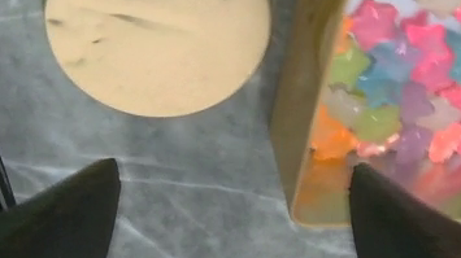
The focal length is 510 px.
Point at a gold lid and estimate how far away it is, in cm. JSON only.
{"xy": [159, 3], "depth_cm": 18.1}
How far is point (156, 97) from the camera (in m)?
0.205
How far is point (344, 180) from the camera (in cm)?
23.3
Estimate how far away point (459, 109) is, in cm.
23.9
